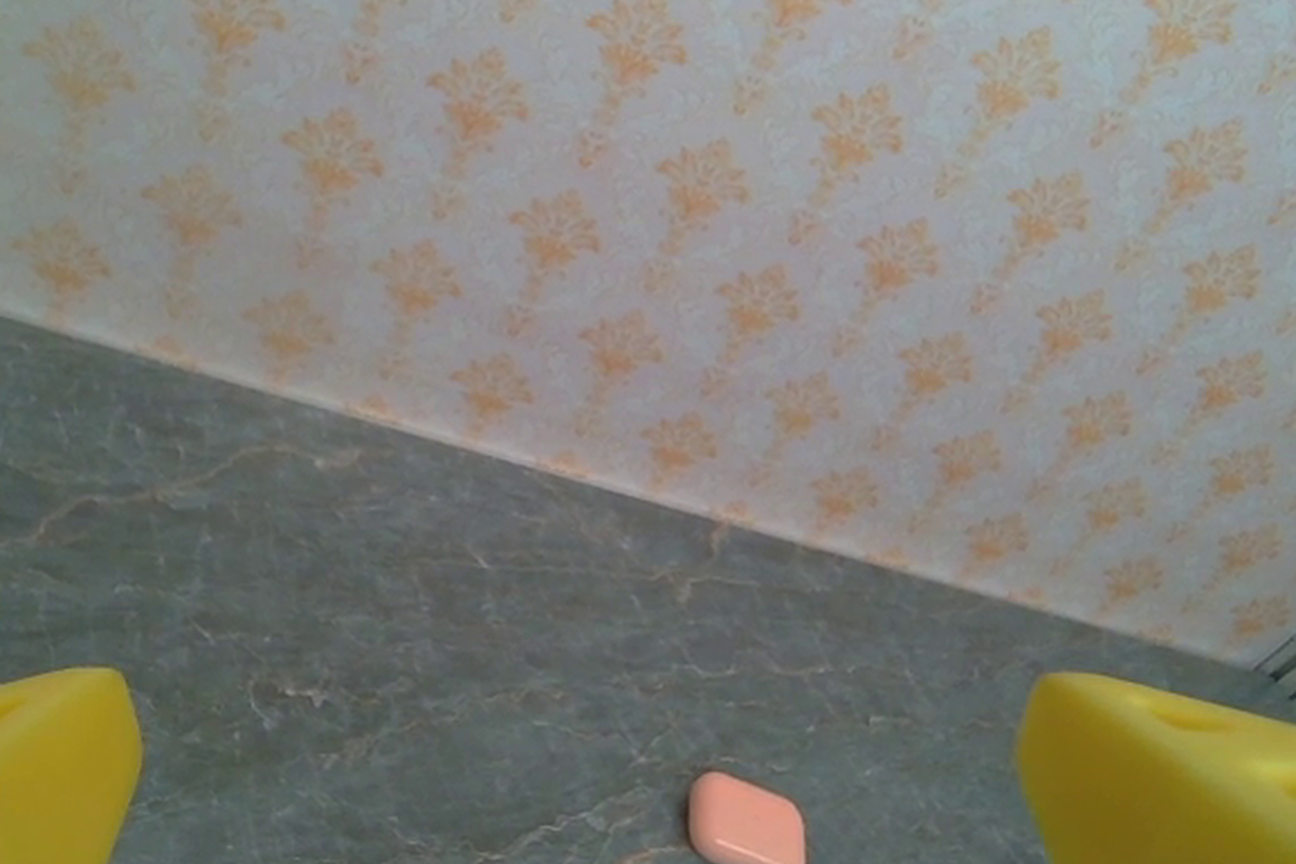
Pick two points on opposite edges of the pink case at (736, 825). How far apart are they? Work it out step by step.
Actual size ≈ 6.0 cm
Edge pixels: (691, 807), (806, 853)
Size in pixels = sqrt((806 - 691)^2 + (853 - 807)^2) = 124 px
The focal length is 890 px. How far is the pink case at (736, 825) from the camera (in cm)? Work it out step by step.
Distance from the camera = focal length * actual size / size in pixels = 890 * 6.0 / 124 = 43.1 cm
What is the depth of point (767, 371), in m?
0.617
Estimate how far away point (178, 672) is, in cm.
40.1
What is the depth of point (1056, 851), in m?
0.086
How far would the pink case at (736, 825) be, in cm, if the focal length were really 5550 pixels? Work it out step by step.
Distance from the camera = focal length * actual size / size in pixels = 5550 * 6.0 / 124 = 268.5 cm
